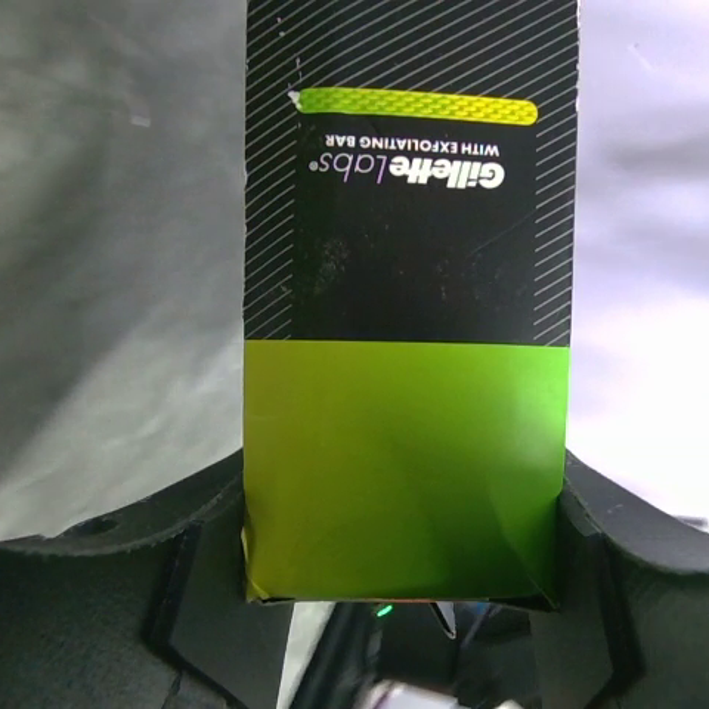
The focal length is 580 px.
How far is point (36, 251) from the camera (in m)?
0.141
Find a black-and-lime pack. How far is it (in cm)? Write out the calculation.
Location: (409, 148)
Edge pixels: (245, 297), (570, 301)
Apparent span = √((570 − 245)² + (301 − 297)²) = 325 px
Actual span ≈ 5.2 cm
Distance from the camera = focal length × actual span / apparent span = 580 × 5.2 / 325 = 9.3 cm
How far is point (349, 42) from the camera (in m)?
0.090
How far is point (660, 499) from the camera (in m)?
0.666
